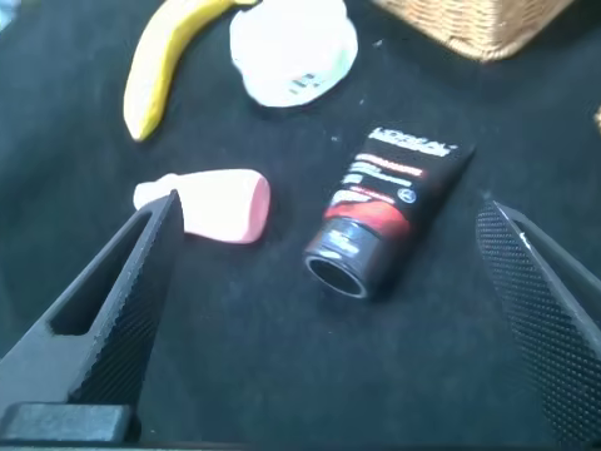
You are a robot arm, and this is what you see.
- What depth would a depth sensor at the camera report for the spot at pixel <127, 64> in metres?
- It's roughly 0.44 metres from the lens.
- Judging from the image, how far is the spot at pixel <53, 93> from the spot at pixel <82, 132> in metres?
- They're about 0.09 metres apart.
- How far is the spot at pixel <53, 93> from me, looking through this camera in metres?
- The depth is 0.47 metres.
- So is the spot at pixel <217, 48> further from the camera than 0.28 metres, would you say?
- Yes
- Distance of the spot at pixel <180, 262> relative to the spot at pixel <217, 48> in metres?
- Estimated: 0.22 metres.
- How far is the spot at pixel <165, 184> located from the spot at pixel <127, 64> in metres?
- 0.20 metres
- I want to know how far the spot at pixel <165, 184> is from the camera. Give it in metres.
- Somewhere near 0.32 metres.
